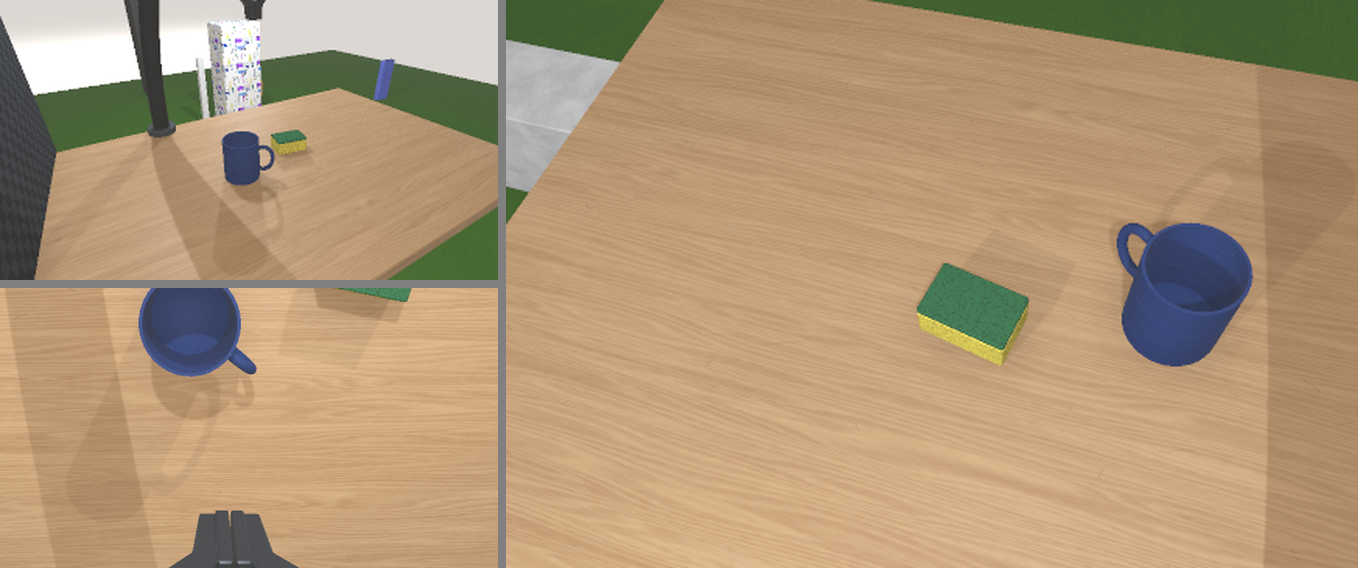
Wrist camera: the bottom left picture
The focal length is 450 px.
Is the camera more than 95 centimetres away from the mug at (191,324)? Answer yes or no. no
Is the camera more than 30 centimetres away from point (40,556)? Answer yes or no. yes
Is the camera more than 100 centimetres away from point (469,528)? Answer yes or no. no
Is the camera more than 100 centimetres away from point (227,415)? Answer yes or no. no
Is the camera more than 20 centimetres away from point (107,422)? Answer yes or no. yes
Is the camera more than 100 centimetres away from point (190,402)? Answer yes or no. no
